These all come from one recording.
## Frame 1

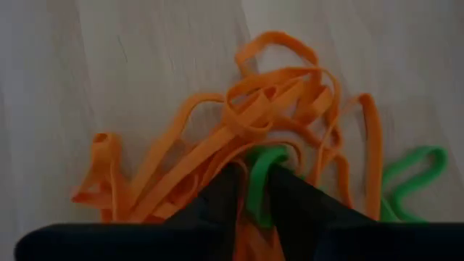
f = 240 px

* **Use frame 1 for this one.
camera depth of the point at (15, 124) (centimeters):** 11.6
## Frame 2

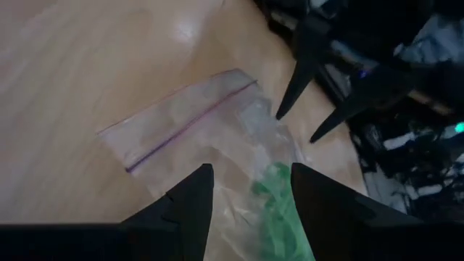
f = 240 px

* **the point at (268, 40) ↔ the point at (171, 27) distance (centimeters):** 17.8
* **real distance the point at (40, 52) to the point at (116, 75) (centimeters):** 3.0
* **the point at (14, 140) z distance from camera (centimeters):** 7.7
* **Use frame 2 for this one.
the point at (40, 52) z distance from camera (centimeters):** 9.3
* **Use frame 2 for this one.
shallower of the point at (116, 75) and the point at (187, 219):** point at (187, 219)
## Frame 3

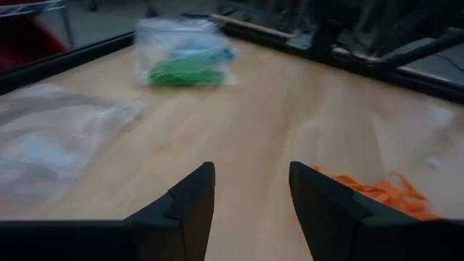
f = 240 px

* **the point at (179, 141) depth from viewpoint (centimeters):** 27.7
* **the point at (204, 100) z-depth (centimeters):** 35.7
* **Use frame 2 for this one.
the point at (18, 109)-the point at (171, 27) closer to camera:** point at (18, 109)
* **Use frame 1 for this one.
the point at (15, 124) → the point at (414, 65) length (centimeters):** 20.7
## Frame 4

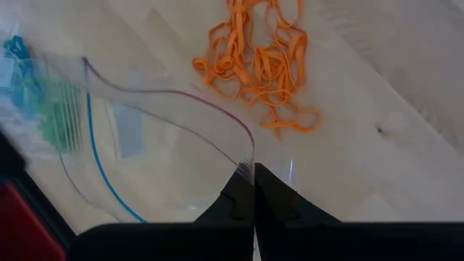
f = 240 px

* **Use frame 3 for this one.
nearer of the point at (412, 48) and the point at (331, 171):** point at (331, 171)
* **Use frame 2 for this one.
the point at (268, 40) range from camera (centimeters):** 30.8
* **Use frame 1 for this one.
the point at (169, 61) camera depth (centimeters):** 12.1
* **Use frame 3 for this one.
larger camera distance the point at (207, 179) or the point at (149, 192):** point at (149, 192)
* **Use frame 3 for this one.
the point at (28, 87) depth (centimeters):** 30.8
